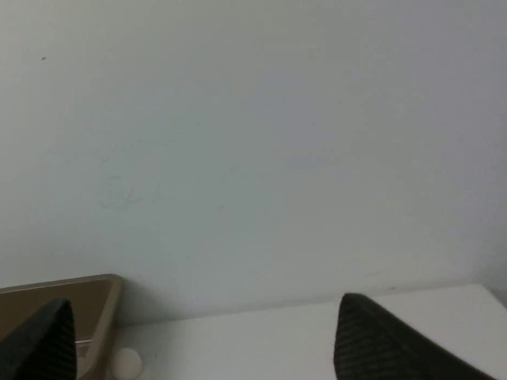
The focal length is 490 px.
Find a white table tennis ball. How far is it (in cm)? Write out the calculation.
Pixel: (125, 365)
Edges: (111, 364), (141, 364)
Size in the image = 141 − 111 = 30 px
True size ≈ 3.9 cm
Depth = focal length × true size / size in the image = 490 × 3.9 / 30 = 63.7 cm
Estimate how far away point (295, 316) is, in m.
0.69
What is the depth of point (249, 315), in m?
0.72
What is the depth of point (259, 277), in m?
0.71
